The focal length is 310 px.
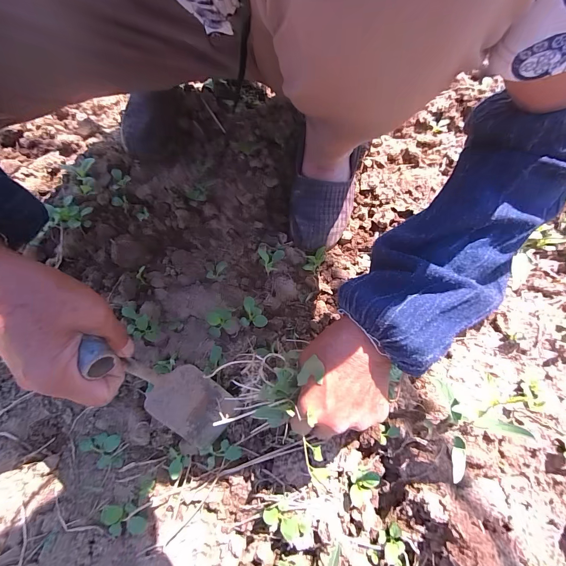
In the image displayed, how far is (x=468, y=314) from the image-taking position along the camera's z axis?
0.760ft

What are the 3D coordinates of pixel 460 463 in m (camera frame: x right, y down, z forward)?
(0.173, 0.175, 0.298)

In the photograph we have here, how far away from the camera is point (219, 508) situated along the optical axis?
361 mm

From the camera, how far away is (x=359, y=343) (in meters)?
0.244

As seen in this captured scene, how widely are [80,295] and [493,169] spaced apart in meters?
0.302

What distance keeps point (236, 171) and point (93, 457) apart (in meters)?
0.441

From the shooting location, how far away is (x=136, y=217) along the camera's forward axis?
0.487 meters

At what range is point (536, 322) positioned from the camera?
407mm

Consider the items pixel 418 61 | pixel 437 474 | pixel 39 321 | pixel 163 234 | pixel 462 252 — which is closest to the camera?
pixel 418 61

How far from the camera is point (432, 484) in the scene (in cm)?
35.5

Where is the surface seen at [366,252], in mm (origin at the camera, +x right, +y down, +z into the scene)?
(126, -46, 463)

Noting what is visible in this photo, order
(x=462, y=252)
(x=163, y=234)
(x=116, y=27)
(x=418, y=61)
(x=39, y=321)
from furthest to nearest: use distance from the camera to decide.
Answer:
(x=163, y=234), (x=116, y=27), (x=462, y=252), (x=39, y=321), (x=418, y=61)

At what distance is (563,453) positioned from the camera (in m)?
0.336

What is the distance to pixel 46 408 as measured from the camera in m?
0.368

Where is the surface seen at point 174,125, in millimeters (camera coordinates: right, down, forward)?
(-188, -271, 529)

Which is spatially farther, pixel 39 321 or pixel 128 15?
pixel 128 15

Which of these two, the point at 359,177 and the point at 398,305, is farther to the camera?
the point at 359,177

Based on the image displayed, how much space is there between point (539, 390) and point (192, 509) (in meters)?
0.440

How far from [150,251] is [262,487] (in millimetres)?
357

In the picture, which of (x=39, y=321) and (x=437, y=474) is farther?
(x=437, y=474)

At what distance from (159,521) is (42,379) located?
27.7 cm

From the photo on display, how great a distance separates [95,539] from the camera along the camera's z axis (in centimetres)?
34.6

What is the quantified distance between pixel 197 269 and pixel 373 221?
0.927ft
